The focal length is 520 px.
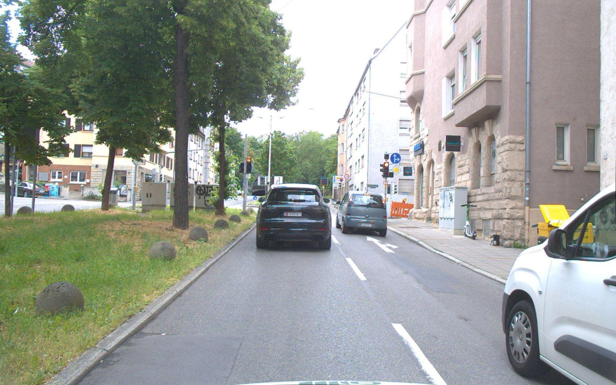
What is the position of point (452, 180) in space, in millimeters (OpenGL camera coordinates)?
(6408, 402, -23838)

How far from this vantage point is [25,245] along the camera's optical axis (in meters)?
9.36

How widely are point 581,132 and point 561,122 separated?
2.27ft

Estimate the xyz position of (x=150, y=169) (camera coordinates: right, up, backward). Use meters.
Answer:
(-19.89, 2.36, -63.50)

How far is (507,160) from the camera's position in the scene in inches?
651

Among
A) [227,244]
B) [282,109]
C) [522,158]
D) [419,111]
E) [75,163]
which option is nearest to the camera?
[227,244]

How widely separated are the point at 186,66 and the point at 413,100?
17.7 m

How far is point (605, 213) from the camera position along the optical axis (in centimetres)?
387

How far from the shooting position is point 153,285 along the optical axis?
7.29 meters

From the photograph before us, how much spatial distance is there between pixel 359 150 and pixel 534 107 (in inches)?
1650

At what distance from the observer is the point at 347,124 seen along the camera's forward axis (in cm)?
7392

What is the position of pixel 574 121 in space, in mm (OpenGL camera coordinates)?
(8333, 2062, -16543)

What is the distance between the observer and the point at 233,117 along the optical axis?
20699 mm

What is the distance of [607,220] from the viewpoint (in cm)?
385

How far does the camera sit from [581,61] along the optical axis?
656 inches

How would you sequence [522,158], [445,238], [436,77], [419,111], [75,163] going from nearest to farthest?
[522,158], [445,238], [436,77], [419,111], [75,163]

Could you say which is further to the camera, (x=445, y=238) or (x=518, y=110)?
(x=445, y=238)

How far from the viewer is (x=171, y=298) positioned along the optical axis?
273 inches

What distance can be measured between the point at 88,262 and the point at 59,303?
2855 millimetres

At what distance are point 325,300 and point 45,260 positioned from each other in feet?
14.7

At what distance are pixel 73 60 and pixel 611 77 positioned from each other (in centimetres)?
1444

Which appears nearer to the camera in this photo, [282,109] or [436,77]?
[282,109]

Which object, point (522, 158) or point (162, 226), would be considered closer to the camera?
point (162, 226)
